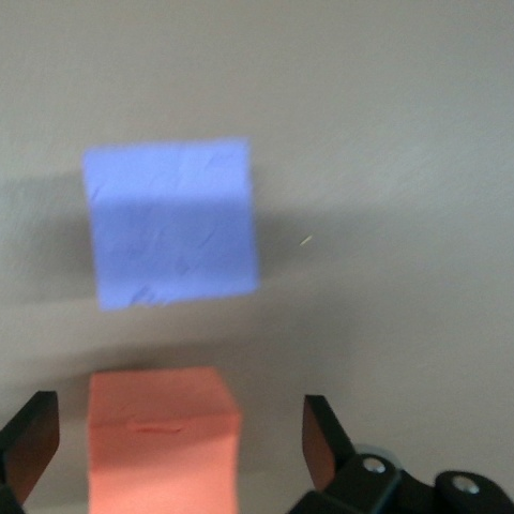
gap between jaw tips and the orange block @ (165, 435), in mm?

9 mm

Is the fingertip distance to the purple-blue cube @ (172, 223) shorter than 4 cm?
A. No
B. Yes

A.

